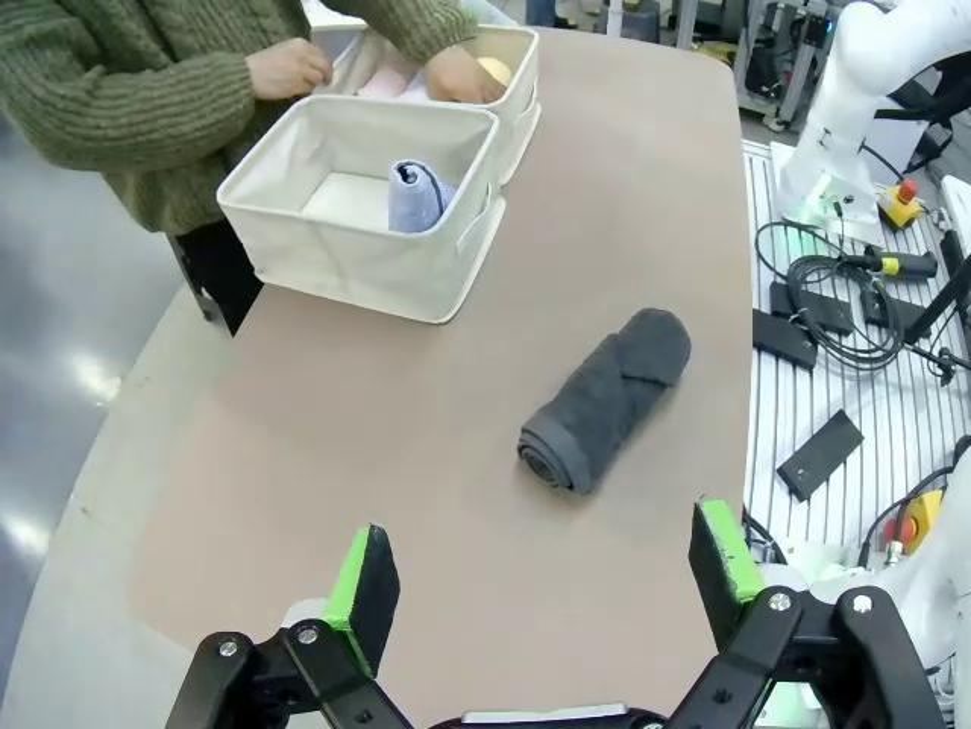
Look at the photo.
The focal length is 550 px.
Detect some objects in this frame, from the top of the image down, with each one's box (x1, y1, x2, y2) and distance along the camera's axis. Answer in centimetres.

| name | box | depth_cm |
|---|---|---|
| white fabric storage bin | [317, 26, 542, 185] | 66.7 |
| pink cloth | [357, 46, 419, 99] | 76.8 |
| yellow rolled towel | [478, 56, 511, 87] | 73.9 |
| white fabric storage bin | [217, 96, 505, 323] | 72.0 |
| light blue rolled towel | [388, 159, 457, 234] | 47.0 |
| red emergency stop button | [897, 178, 918, 205] | 79.8 |
| black rectangular plate | [769, 281, 854, 336] | 75.1 |
| black rectangular plate | [860, 290, 930, 339] | 75.4 |
| dark gray rolled towel | [517, 308, 692, 495] | 45.8 |
| black rectangular plate | [753, 310, 818, 371] | 73.6 |
| black rectangular plate | [777, 410, 863, 501] | 63.9 |
| red emergency stop button | [883, 516, 918, 544] | 54.7 |

